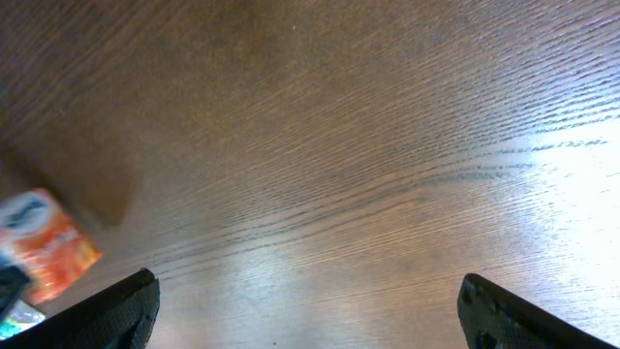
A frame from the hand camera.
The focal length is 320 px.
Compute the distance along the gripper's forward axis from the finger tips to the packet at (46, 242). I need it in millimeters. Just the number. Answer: 120
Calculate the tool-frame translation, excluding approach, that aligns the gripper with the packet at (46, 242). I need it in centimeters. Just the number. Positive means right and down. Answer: (-19.9, 7.5)
